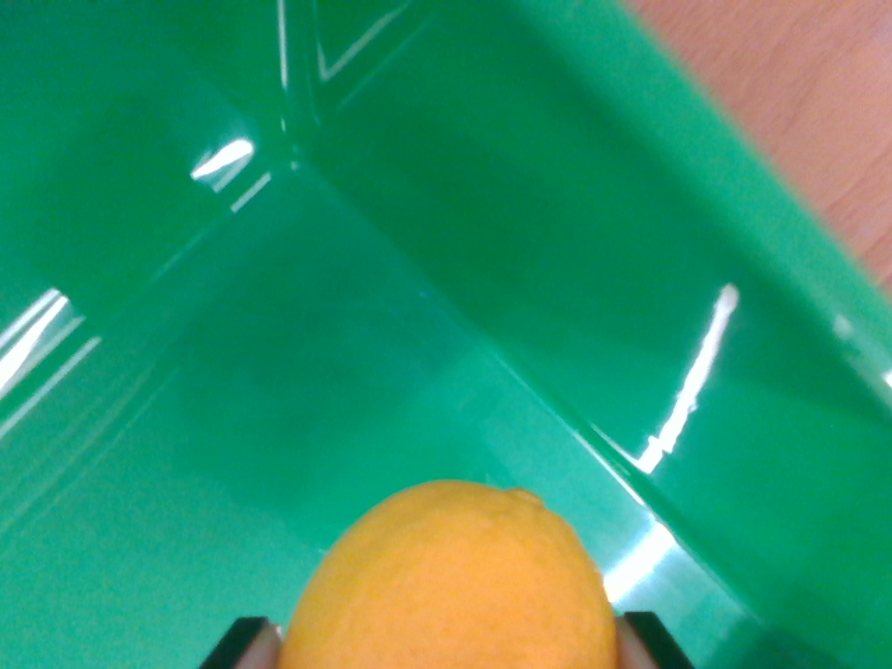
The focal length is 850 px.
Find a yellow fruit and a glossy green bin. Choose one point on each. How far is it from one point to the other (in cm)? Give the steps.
Yellow fruit: pixel (460, 574), depth: about 12.1 cm
Glossy green bin: pixel (339, 254), depth: about 24.1 cm
Offset across the image: about 6.7 cm
Depth offset = 24.1 - 12.1 = 12.0 cm
Total distance = sqrt(offset across the image^2 + depth offset^2) = sqrt(6.7^2 + 12.0^2) = 13.7 cm
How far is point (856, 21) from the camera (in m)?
0.265
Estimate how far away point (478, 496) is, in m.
0.136
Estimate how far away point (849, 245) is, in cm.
26.6
